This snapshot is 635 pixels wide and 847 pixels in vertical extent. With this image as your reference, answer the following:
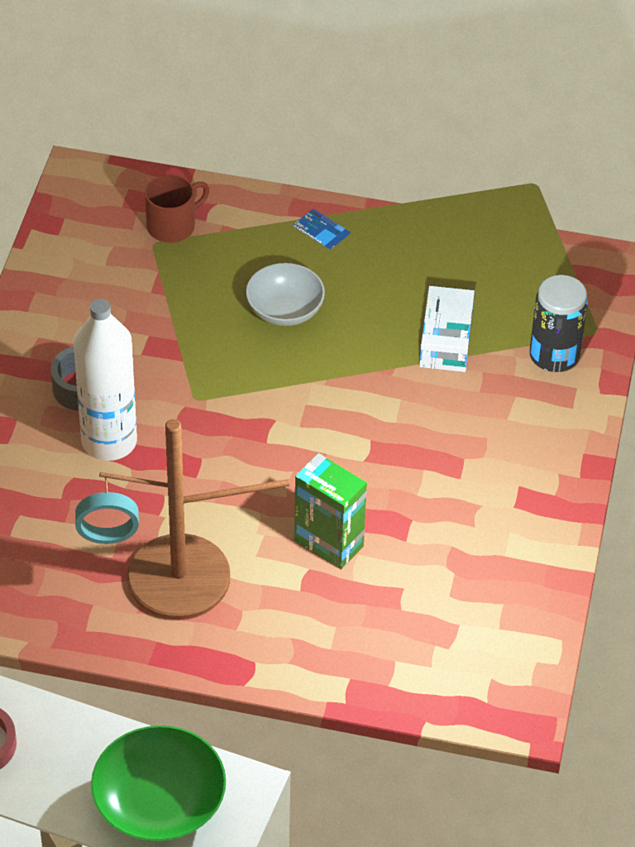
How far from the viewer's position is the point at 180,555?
3.87 meters

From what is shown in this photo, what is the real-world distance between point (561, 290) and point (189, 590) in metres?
0.78

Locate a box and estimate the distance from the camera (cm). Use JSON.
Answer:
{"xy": [446, 328], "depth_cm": 418.9}

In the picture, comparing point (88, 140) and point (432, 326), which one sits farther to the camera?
point (88, 140)

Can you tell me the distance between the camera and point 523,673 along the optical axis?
382.7 cm

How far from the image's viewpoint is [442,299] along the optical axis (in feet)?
13.88

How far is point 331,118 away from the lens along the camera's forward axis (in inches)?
231.44

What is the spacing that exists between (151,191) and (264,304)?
0.29 metres

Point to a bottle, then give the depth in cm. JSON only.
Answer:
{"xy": [105, 385], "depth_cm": 393.5}

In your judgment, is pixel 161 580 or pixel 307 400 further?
pixel 307 400

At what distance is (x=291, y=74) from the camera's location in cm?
597.1

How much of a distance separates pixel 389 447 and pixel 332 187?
173.1 centimetres

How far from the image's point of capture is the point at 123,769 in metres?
3.38

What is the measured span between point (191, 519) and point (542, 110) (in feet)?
7.26

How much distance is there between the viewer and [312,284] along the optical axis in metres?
4.29

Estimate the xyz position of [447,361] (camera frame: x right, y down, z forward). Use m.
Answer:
(0.211, -0.101, 4.192)

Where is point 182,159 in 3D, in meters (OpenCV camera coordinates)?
(-0.302, -0.591, 5.785)

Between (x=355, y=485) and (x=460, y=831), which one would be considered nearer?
(x=355, y=485)

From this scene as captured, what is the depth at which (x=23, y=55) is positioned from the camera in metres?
6.00
